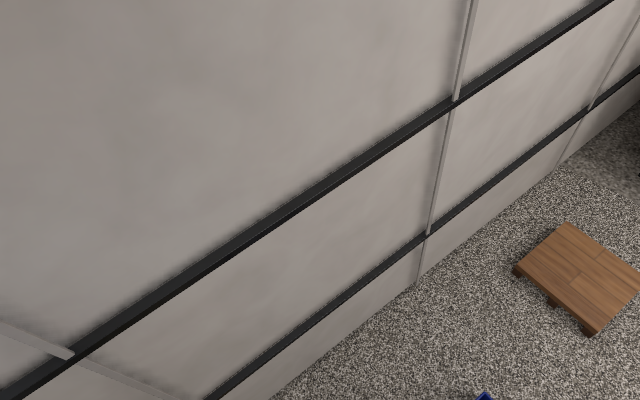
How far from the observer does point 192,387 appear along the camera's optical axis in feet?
5.42

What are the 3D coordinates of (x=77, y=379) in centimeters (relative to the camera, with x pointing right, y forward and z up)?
(-69.1, 115.3, -51.1)

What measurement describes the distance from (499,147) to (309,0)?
61.19 inches

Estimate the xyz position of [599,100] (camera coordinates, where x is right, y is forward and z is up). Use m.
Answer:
(1.723, 2.496, 0.613)

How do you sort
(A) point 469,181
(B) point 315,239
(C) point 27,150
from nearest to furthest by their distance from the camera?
(C) point 27,150
(B) point 315,239
(A) point 469,181

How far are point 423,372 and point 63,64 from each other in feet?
7.76

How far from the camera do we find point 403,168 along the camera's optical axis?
5.101 ft

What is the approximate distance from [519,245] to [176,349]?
232.9 cm

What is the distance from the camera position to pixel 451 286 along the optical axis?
2662mm

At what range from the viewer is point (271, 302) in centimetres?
159.7

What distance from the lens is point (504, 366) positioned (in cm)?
235.3

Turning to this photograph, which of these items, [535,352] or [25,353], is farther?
[535,352]

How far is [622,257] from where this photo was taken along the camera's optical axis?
264.5 centimetres

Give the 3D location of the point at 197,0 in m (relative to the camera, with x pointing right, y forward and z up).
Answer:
(-0.208, 0.688, 0.339)

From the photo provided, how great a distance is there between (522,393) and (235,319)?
5.754ft

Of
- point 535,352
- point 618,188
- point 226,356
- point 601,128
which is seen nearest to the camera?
point 226,356

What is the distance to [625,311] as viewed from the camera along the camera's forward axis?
2.45m

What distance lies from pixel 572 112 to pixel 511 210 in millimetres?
790

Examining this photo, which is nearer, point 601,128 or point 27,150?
point 27,150

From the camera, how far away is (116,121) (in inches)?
29.02

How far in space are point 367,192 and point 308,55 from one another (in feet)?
2.26

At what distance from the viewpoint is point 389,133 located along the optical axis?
1.33 metres
